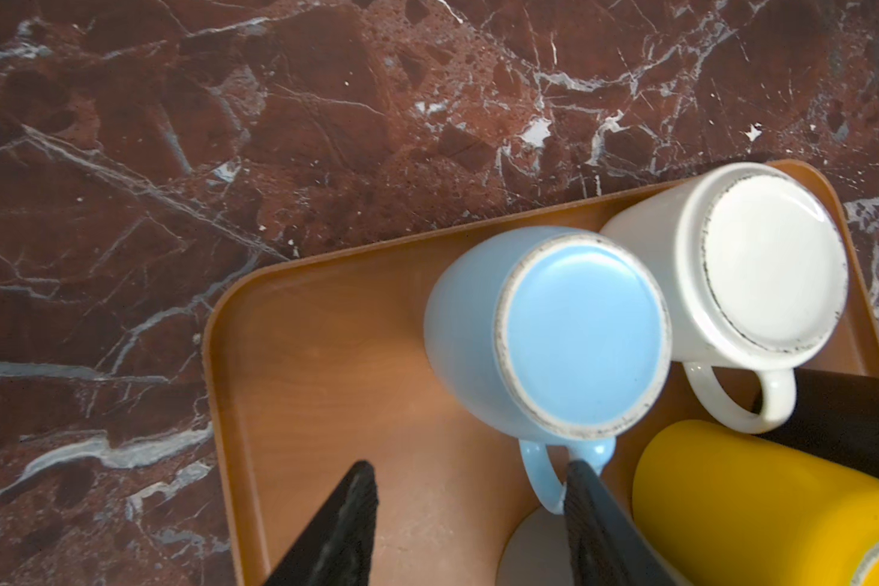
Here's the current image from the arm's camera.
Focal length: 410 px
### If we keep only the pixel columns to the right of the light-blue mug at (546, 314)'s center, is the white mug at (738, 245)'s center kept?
yes

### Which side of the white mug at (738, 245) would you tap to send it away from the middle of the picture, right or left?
left

